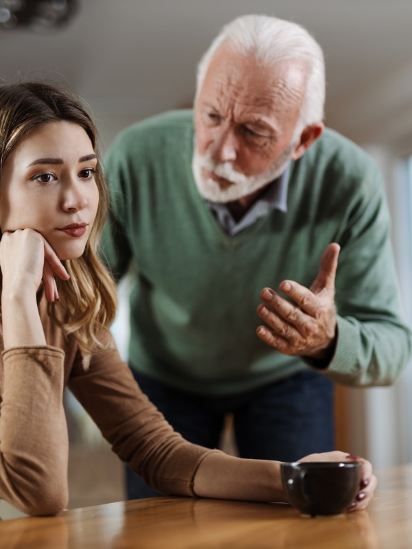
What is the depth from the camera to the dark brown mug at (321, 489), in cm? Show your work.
Edge pixels: (281, 482), (361, 482)
Actual size across the view ≈ 8.9 cm
Size in pixels = 361 - 281 = 80 px
Focal length ≈ 850 px
Depth = focal length · actual size / size in pixels = 850 · 8.9 / 80 = 94.6 cm
